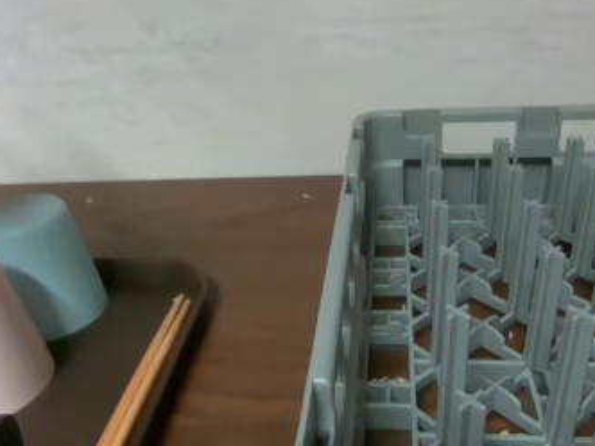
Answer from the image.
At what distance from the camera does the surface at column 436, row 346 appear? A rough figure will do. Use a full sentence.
Measured from the camera, the surface at column 436, row 346 is 325 mm away.
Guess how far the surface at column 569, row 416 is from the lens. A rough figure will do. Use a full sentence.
The estimated depth of the surface at column 569, row 416 from the camera is 255 mm.
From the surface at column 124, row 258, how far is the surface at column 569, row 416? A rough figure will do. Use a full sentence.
Going straight from the surface at column 124, row 258 to the surface at column 569, row 416 covers 349 mm.
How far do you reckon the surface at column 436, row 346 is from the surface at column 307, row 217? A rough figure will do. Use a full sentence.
The estimated distance from the surface at column 307, row 217 to the surface at column 436, row 346 is 236 mm.
